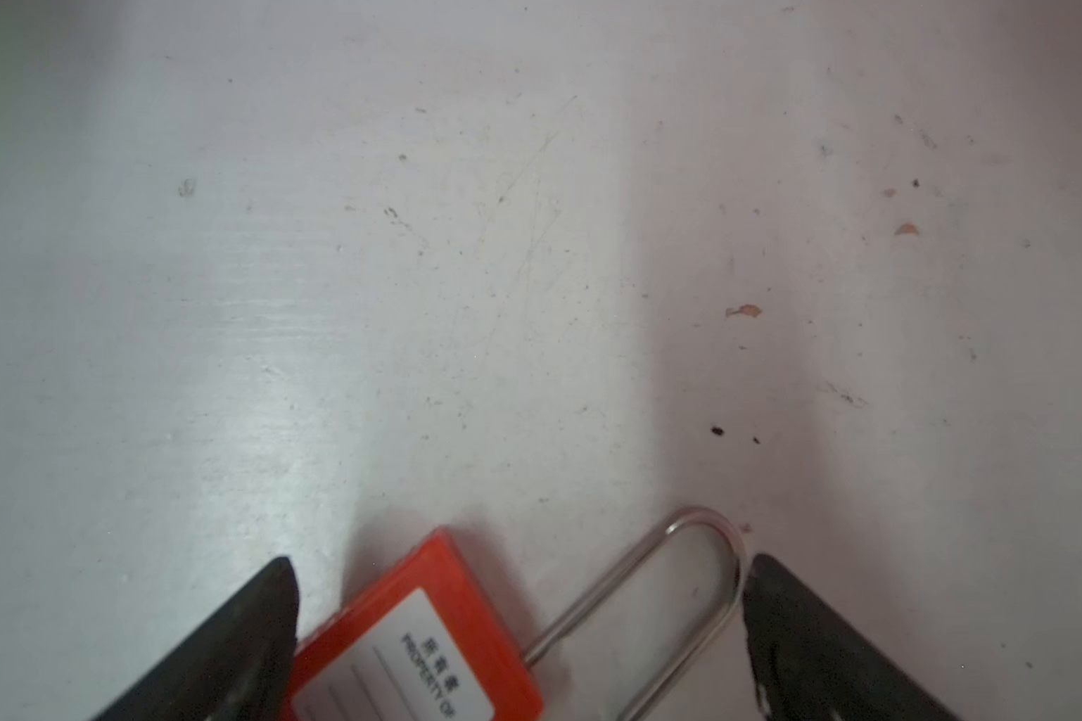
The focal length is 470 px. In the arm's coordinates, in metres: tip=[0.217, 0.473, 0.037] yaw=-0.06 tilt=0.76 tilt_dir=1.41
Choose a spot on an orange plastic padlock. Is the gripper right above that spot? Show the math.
Orange plastic padlock: pixel (411, 664)
Spot straight below the gripper: (499, 559)
Gap right in the picture ≈ -0.018 m
Gap up in the picture ≈ -0.015 m
Picture right, in the arm's axes = (cos(yaw), sin(yaw)) = (cos(-0.06), sin(-0.06)) = (0.998, -0.060)
Picture up, in the arm's axes = (-sin(yaw), cos(yaw)) = (0.060, 0.998)
Move = gap right × picture right + gap up × picture up = -0.018 × (0.998, -0.060) + (-0.015) × (0.060, 0.998) = (-0.019, -0.014) m
New position = tip + move = (0.217, 0.473) + (-0.019, -0.014) = (0.198, 0.459) m
Distance to move = √((-0.019)² + (-0.014)²) = 0.024 m
Lined up (within 0.02 m)? 0.024 ≥ 0.02, so no
